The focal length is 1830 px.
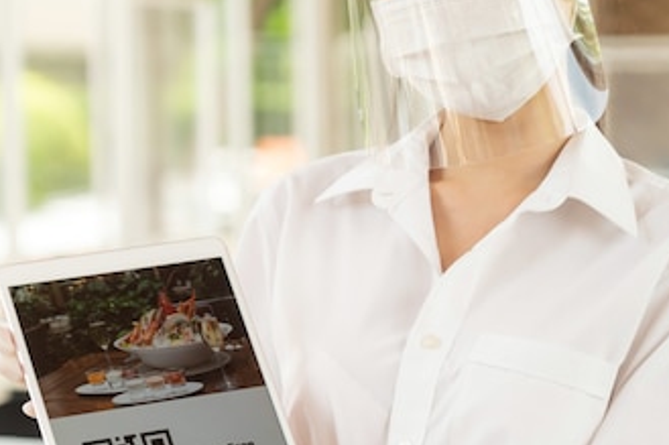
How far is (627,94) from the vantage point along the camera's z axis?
27.1 ft

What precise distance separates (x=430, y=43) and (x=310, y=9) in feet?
16.1

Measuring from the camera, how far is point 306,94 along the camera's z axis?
6.25 m

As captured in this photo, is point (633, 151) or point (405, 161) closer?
point (405, 161)

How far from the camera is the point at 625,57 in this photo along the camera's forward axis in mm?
8275

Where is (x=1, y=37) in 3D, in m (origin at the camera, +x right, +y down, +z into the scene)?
(-0.59, -0.33, 3.24)

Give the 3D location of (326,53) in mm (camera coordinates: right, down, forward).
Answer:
(-28, -582, 6317)

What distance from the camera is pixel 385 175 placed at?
1332 millimetres

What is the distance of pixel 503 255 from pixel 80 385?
0.31 meters

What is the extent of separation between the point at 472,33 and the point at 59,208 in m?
3.90

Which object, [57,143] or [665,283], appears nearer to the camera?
[665,283]

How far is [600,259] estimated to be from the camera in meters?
1.27

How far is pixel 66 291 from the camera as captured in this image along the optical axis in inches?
50.7

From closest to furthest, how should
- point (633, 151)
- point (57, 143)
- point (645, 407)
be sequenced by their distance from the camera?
point (645, 407), point (57, 143), point (633, 151)

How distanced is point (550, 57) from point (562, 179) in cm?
9

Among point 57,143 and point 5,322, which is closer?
point 5,322

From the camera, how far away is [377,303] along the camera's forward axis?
1329 millimetres

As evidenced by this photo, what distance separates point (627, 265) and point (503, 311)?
0.09 meters

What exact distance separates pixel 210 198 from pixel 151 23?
66 cm

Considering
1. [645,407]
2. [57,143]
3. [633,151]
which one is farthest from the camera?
[633,151]

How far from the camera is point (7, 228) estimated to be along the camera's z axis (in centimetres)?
332

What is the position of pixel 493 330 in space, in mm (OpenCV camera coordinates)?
(109, 74, 1266)

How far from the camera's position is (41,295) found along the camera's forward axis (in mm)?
1281
